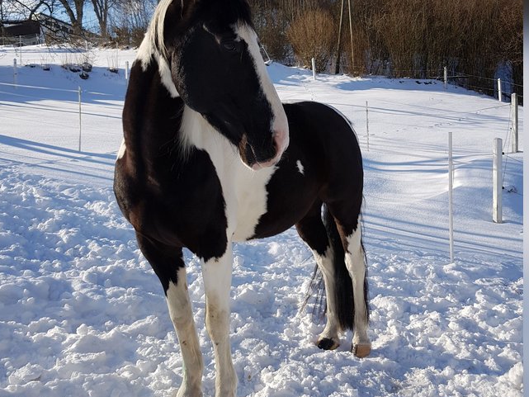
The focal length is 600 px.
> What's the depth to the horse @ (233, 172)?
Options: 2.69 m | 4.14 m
2.69 m
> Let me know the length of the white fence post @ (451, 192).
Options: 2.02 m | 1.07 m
1.07 m
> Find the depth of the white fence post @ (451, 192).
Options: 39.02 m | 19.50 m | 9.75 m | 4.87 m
4.87 m
